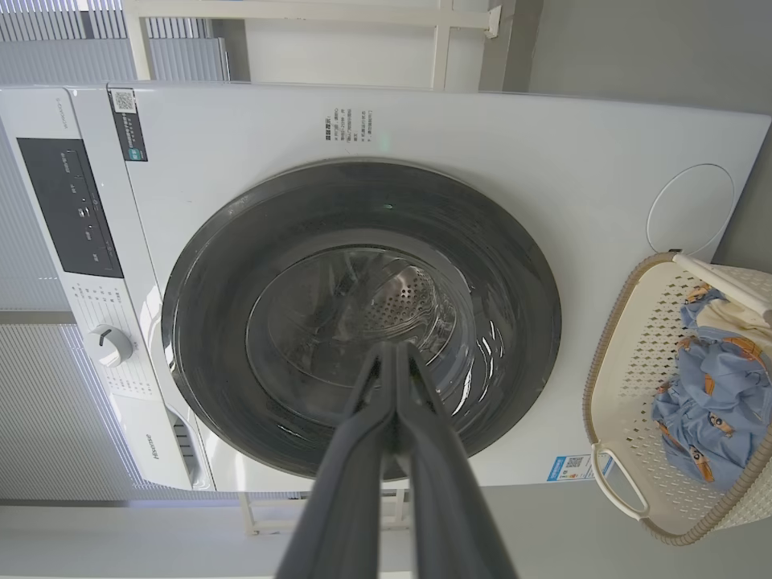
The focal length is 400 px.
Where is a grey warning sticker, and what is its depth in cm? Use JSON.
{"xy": [121, 95], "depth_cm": 35.7}
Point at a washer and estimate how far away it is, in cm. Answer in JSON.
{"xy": [289, 223], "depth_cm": 37.7}
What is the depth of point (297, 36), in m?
1.043
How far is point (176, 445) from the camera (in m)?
0.580
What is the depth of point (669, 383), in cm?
50.3
